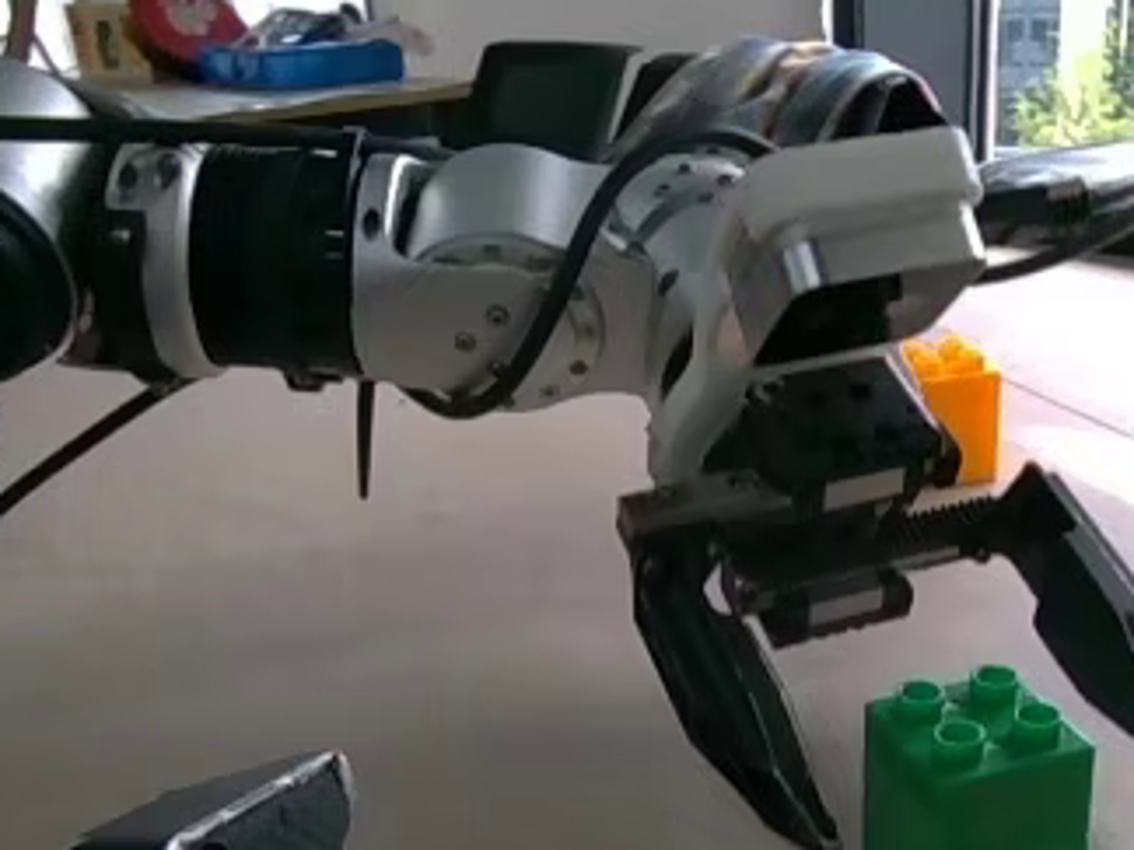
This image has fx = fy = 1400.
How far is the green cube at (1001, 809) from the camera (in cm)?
25.6
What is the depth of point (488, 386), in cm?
35.4
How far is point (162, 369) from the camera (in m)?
0.352
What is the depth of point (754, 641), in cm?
27.5
